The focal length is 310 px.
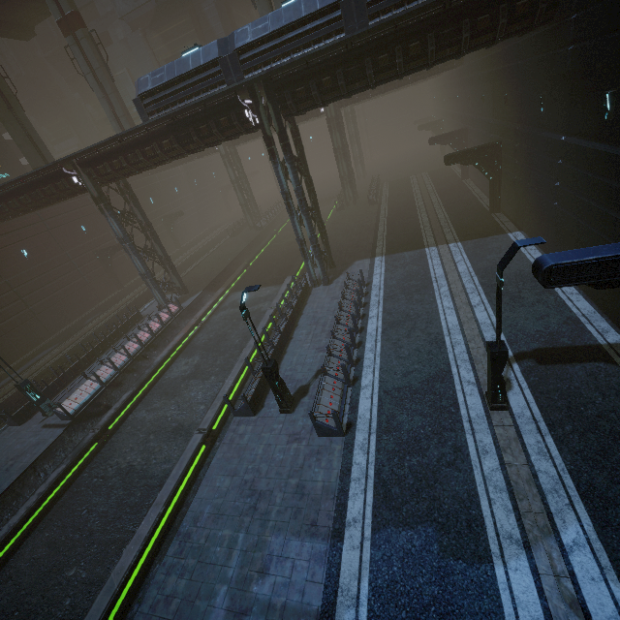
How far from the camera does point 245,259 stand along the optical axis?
34.5 meters

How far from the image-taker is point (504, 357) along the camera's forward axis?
9008mm

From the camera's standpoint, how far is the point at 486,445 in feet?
30.5

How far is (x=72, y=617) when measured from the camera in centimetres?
960

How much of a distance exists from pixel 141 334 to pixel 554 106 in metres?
26.7

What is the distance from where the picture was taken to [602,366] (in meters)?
10.4

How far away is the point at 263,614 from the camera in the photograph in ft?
24.5

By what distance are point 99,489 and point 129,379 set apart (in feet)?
24.0

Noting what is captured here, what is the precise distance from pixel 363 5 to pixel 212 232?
40581 millimetres

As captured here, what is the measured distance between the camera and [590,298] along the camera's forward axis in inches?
517

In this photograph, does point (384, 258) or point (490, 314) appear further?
point (384, 258)

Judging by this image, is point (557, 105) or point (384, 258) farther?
point (384, 258)

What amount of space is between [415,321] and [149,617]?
14.0 meters

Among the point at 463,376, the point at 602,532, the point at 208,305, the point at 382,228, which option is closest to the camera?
the point at 602,532

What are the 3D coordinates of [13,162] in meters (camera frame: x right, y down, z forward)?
(-35.20, -17.51, 36.75)

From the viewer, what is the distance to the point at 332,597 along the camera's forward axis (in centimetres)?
736

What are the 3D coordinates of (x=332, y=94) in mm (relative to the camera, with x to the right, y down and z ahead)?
(1120, -10609, 15258)

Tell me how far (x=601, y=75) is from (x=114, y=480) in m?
24.4

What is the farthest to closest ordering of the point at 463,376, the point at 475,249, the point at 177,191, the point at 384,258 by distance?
the point at 177,191
the point at 384,258
the point at 475,249
the point at 463,376

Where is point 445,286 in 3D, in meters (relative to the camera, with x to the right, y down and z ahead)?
(7.47, -1.31, 17.14)

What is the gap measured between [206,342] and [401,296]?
1350cm

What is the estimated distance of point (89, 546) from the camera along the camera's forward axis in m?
11.4

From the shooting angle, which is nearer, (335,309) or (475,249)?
(335,309)
